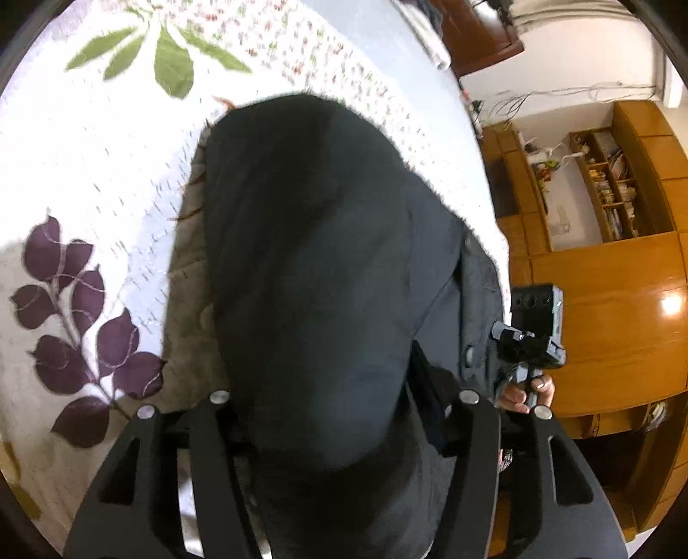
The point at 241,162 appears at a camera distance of 0.09 metres.
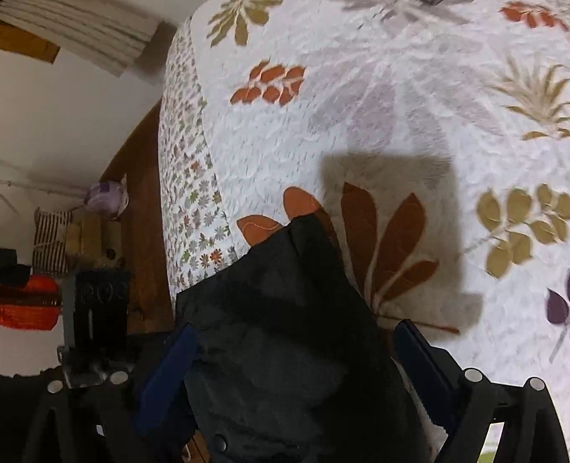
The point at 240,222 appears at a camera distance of 0.22 metres.
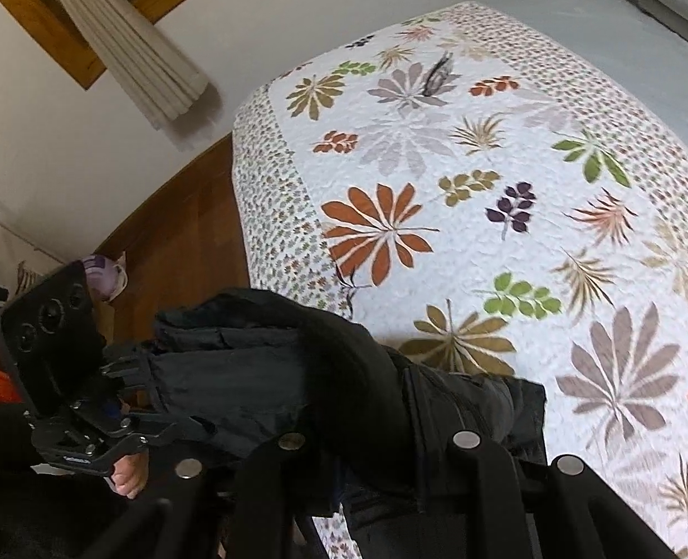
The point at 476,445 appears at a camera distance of 0.08 metres.
